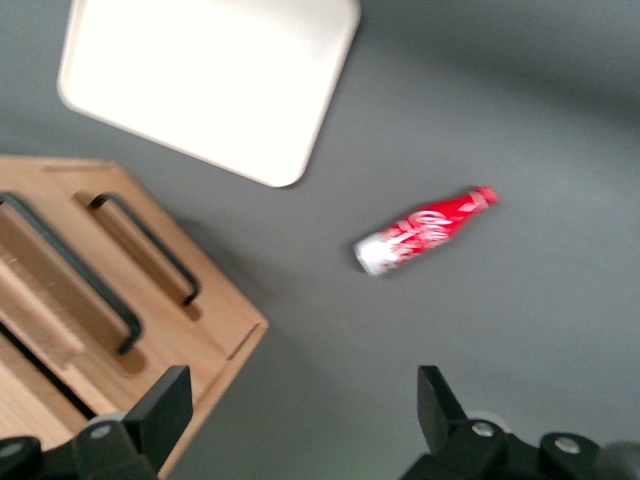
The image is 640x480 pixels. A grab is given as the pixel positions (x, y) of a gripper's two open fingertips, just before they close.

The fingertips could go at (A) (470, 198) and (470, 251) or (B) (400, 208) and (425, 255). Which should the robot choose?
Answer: B

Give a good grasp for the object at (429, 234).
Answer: [[412, 204], [437, 248]]

